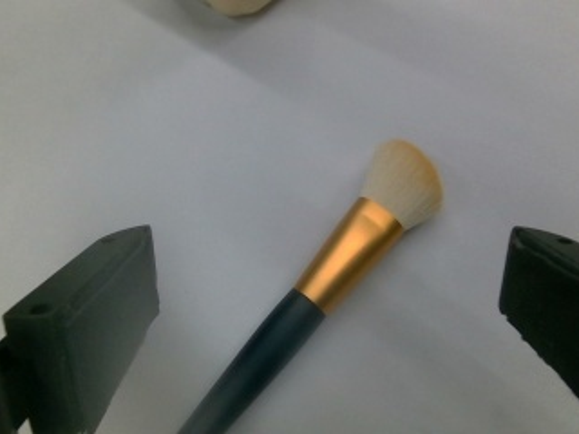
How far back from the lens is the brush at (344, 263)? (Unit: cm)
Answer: 14.9cm
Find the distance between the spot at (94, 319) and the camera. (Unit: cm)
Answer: 7.0cm
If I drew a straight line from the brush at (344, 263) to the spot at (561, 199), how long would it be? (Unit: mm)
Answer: 98mm
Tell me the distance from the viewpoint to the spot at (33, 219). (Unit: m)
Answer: 0.189m
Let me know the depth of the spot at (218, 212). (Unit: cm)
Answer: 17.9cm
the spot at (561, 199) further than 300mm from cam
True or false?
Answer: false
